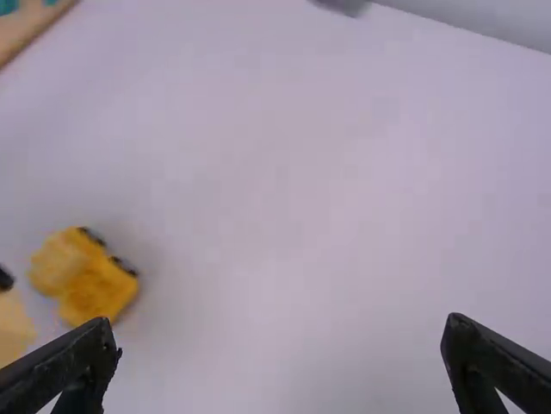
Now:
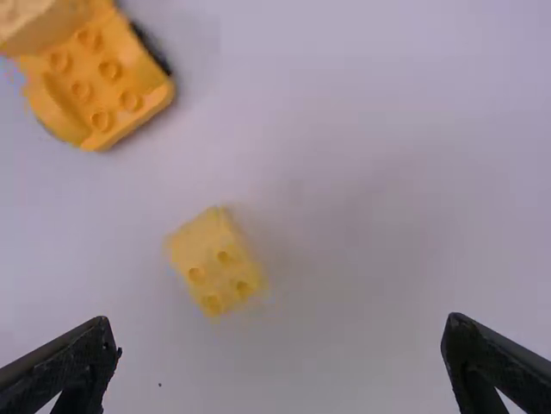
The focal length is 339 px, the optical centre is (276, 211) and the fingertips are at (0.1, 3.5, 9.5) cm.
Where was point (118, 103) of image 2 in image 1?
[107, 301]
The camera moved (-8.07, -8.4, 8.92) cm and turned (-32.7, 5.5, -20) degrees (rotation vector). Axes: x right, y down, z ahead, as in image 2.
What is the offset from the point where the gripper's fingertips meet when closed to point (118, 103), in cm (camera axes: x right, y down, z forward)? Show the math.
Same point in image 1: (107, 301)
Lens distortion: small
Corrected for the turn = (107, 301) rotated by (32.7, -5.5, 20) degrees = (64, 25)
Parallax in y = 25 - 103 = -78 px
Pixels from centre = 25 - 211 = -186 px
Depth = (focal length * move down - pixels from centre * move ahead) / parallax = (339 * (-8.4) - (-186) * 8.92) / (-78) = (-2847.6 - (-1659.12)) / (-78) = -1188.48 / (-78) = 15.2 cm
Right of the camera = (x - centre x) * depth / focal length = (118 - 276) * 15.2 / 339 = -7.1 cm
Down from the camera = (y - centre y) * depth / focal length = (103 - 211) * 15.2 / 339 = -4.8 cm
From the fingertips = (right, down, depth) - fingertips = (-7.1, -4.8, 15.2) - (0.1, 3.5, 9.5) = (-7.2, -8.3, 5.7) cm
Between the fingers? no
